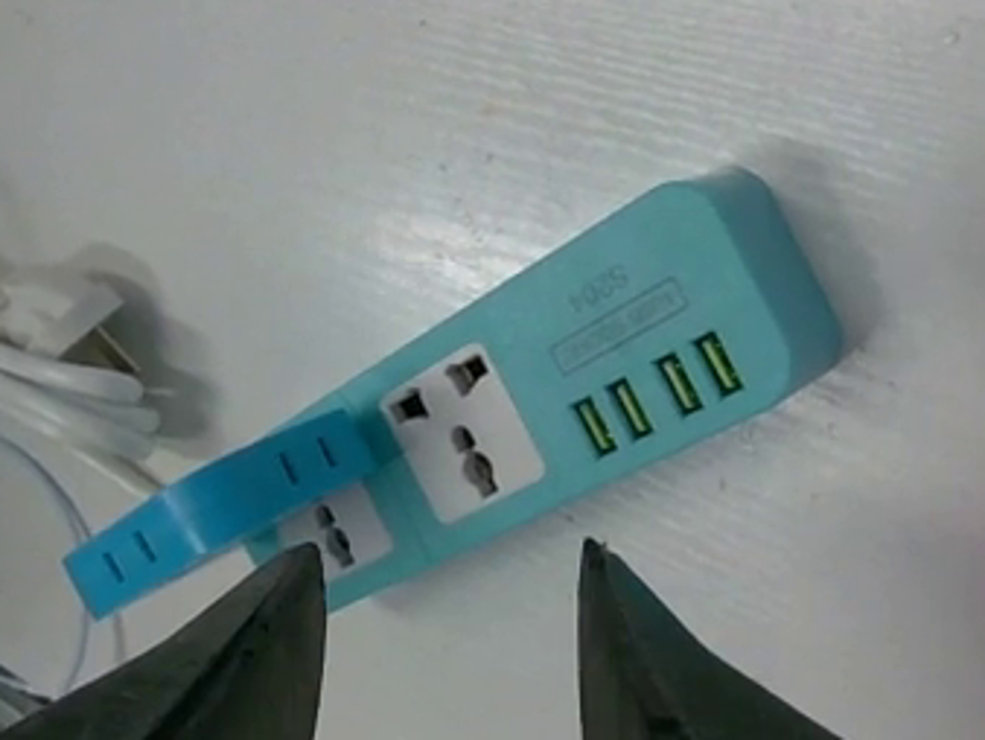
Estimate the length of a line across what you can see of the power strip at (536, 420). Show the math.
Real size ~ 4.7 cm
Edge pixels: (475, 303), (576, 497)
Apparent size = sqrt((576 - 475)**2 + (497 - 303)**2) = 219 px
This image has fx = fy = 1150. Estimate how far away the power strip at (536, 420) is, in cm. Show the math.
Distance = focal length * real size / apparent size = 1150 * 4.7 / 219 = 24.7 cm
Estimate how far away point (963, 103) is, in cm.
21.7
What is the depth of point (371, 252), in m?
0.298
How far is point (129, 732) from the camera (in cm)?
8.6
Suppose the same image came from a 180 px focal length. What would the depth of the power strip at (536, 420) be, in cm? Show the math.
Distance = focal length * real size / apparent size = 180 * 4.7 / 219 = 3.9 cm
